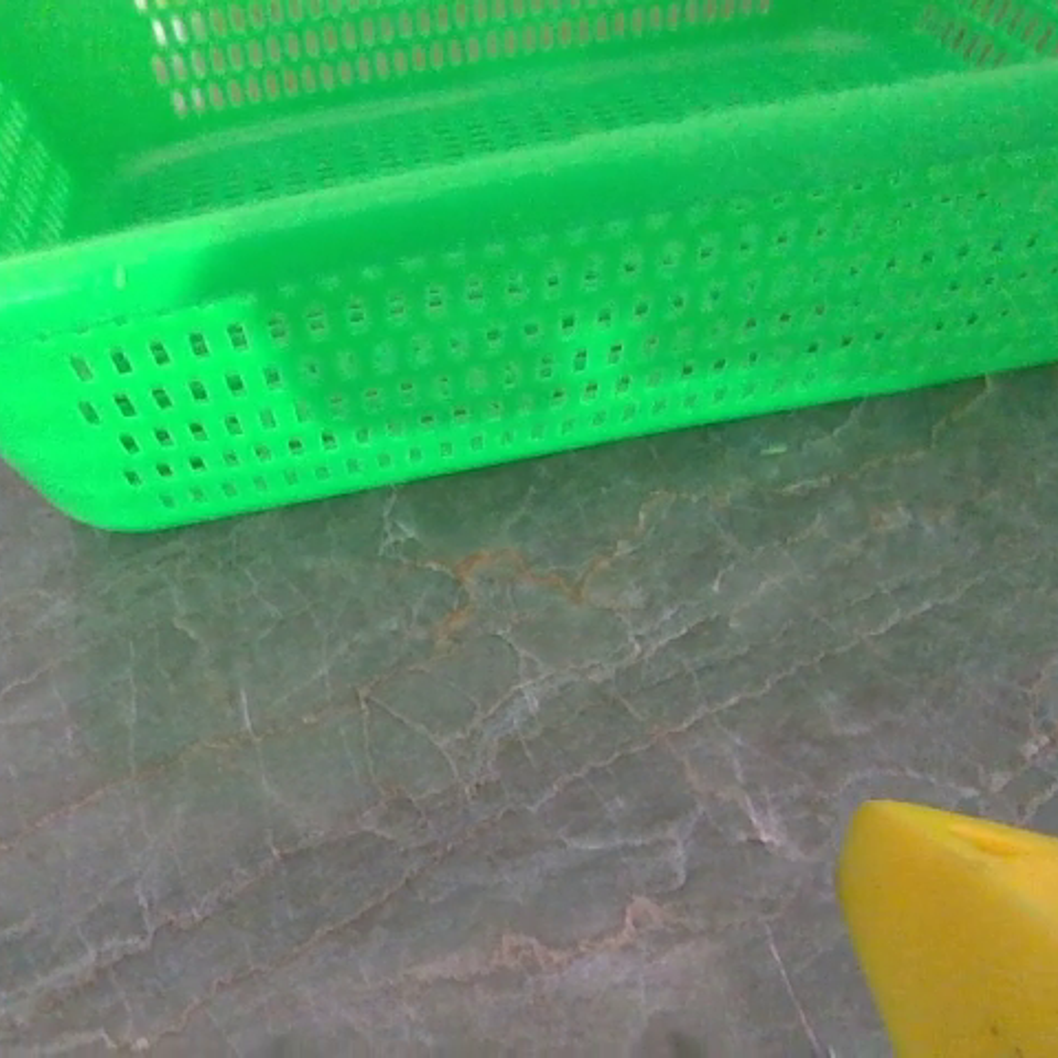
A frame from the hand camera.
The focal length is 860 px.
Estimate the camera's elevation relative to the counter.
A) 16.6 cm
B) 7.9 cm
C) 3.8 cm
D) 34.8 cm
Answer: A
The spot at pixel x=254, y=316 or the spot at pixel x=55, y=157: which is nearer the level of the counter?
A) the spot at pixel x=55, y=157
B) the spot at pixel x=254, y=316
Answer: A
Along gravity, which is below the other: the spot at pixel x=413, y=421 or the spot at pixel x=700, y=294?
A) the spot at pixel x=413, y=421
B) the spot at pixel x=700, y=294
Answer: A
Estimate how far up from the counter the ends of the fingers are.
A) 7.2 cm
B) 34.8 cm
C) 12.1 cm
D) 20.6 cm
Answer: A
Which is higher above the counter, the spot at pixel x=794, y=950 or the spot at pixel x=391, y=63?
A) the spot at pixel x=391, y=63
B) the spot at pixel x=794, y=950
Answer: A
